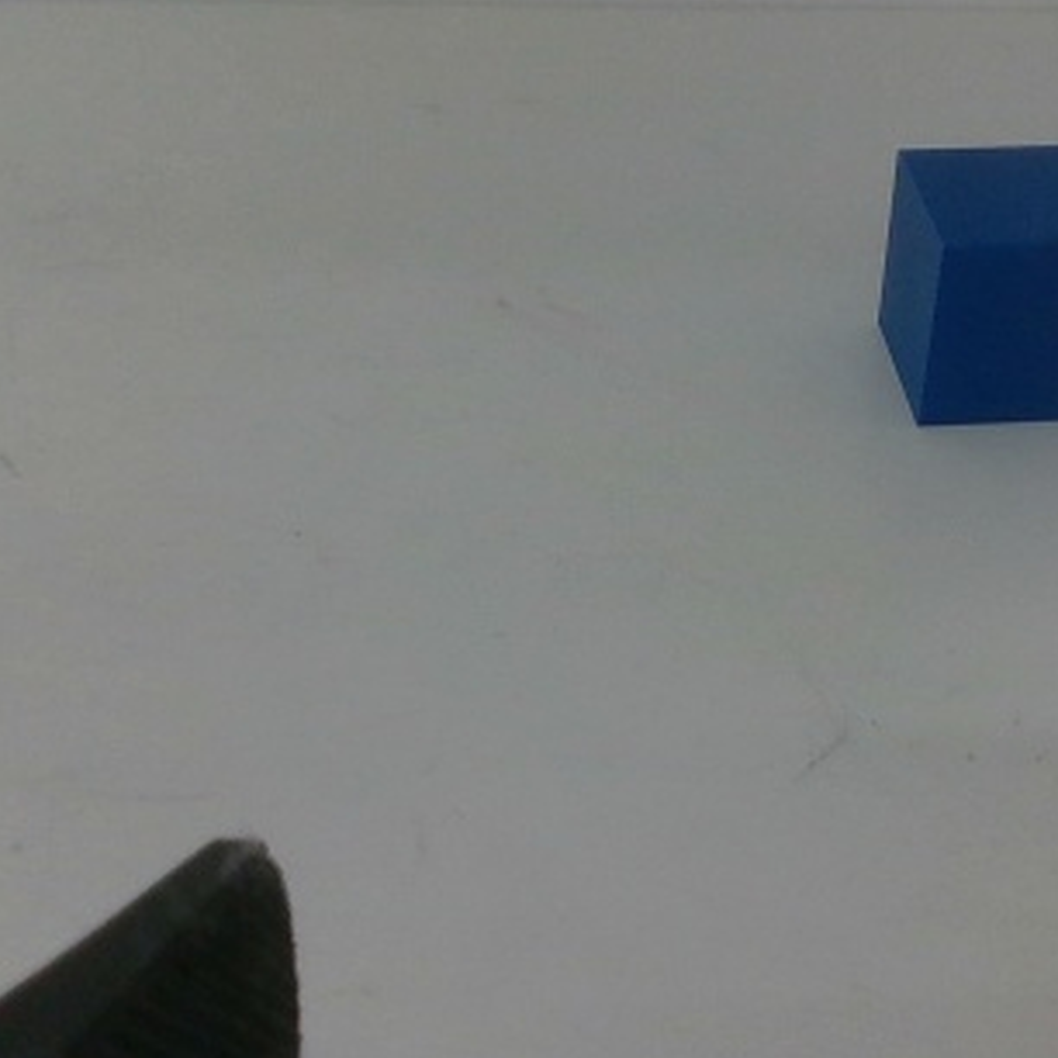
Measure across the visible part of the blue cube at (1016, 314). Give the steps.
Actual span ≈ 6.7 cm
Endpoints: (1016, 146), (1016, 420)
Span in pixels = 420 - 146 = 274 px
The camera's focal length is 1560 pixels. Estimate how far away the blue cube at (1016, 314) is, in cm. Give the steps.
Depth = focal length × actual span / span in pixels = 1560 × 6.7 / 274 = 38.1 cm
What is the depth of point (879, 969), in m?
0.263
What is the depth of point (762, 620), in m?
0.331
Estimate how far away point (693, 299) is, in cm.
43.5
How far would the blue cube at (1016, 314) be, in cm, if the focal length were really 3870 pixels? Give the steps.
Depth = focal length × actual span / span in pixels = 3870 × 6.7 / 274 = 94.6 cm
